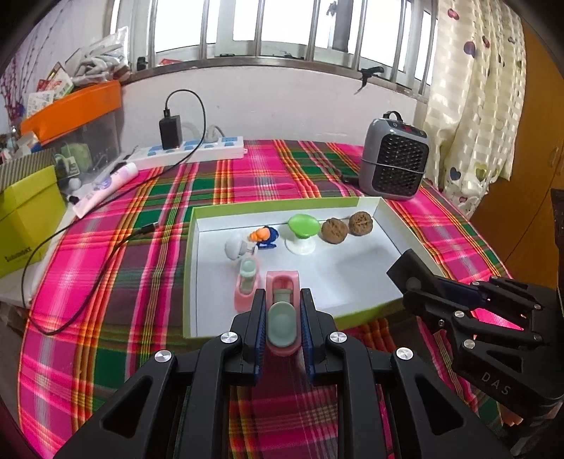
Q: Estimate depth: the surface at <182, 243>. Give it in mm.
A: 227 mm.
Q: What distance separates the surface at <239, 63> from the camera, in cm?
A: 40.0 cm.
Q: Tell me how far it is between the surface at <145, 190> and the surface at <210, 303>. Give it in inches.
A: 9.8 in.
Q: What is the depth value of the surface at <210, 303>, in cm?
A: 17.9 cm.
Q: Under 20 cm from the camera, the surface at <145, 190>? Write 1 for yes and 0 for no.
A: 0
